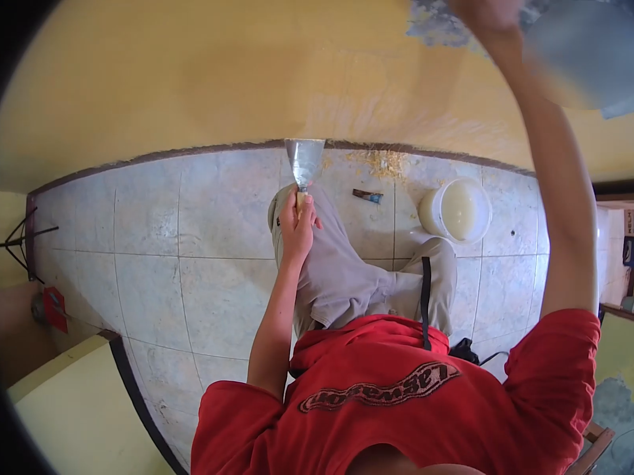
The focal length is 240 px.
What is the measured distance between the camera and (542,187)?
0.606 feet

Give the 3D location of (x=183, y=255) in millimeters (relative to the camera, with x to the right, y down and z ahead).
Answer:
(-510, 67, 823)

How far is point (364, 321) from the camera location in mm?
491

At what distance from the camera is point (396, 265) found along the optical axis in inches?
32.67

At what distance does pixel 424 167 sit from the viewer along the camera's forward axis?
815 millimetres

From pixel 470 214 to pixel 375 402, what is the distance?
674mm

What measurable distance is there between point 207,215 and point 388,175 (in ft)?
2.165

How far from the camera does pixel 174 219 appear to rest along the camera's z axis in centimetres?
81.8

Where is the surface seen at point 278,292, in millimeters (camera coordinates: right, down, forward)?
(-75, 104, 451)

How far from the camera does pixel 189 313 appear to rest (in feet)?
2.724

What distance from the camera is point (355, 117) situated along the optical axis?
552 mm

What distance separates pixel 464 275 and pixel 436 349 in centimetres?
51.0

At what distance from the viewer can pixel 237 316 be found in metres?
0.825

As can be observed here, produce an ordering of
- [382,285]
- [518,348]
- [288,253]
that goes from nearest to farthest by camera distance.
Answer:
[518,348] → [288,253] → [382,285]

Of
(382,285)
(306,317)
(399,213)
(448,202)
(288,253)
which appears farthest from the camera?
(399,213)

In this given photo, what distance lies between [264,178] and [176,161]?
1.325ft

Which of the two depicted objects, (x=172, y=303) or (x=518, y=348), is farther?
(x=172, y=303)

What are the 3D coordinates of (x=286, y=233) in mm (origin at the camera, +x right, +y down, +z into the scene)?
(-56, -6, 448)

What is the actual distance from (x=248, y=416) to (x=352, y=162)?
77.7cm

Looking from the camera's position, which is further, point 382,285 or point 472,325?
point 472,325

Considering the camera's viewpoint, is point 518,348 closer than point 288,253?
Yes

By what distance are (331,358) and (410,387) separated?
164 millimetres

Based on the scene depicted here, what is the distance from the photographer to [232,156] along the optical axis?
0.811 meters
